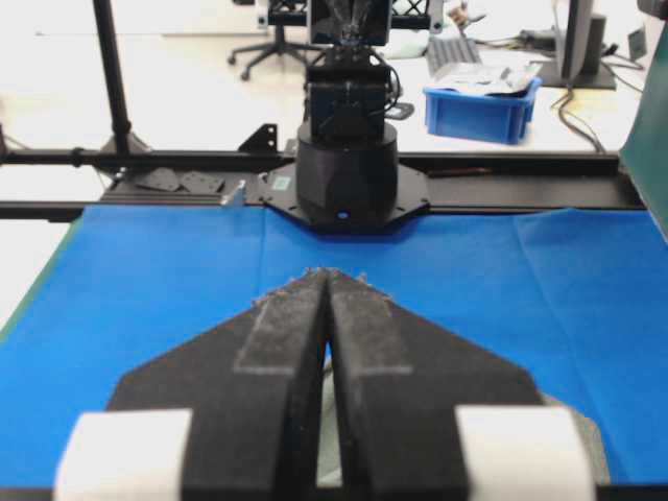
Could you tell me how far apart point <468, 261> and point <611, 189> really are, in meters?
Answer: Straight line: 0.289 m.
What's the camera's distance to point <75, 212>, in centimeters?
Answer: It's roughly 82.4 cm from the lens.
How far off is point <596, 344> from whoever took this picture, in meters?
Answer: Roughly 0.599 m.
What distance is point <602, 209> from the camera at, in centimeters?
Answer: I'd estimate 82.7 cm.
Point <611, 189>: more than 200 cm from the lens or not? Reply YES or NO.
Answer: NO
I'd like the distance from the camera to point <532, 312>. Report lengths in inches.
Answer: Point <532, 312> sits about 25.2 in away.
